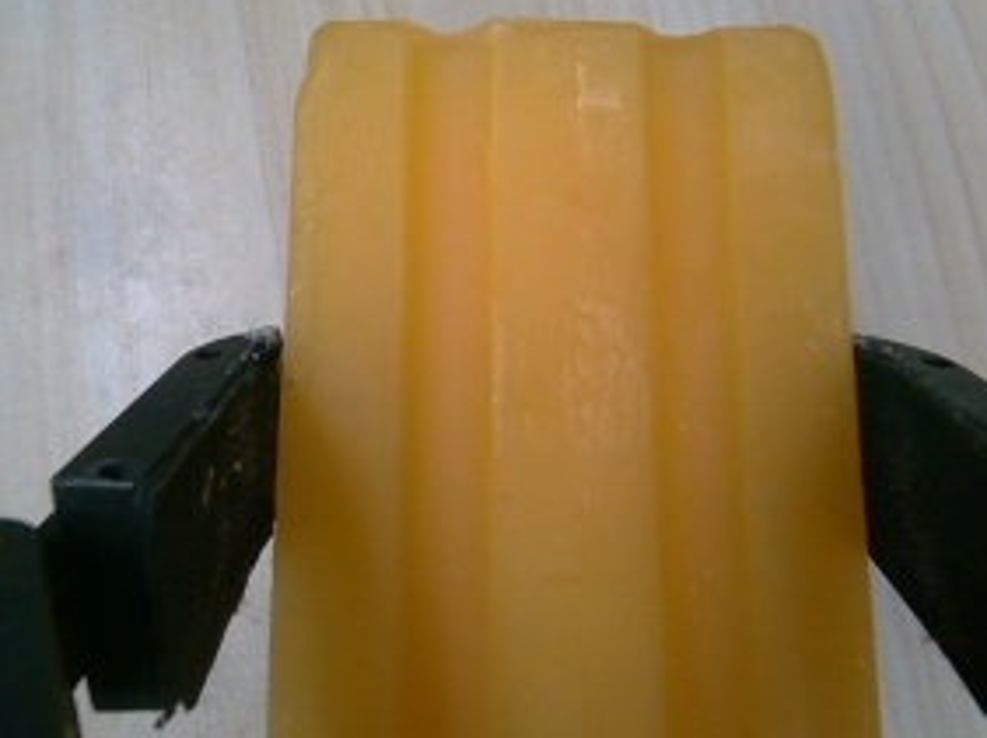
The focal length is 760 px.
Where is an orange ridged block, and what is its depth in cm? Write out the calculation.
Location: (572, 519)
Edge pixels: (285, 379), (852, 379)
Size in pixels = 852 − 285 = 567 px
Real size ≈ 6.3 cm
Depth = focal length × real size ÷ size in pixels = 760 × 6.3 ÷ 567 = 8.4 cm
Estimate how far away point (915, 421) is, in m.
0.08
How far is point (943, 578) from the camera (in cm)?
7.6
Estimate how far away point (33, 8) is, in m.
0.19
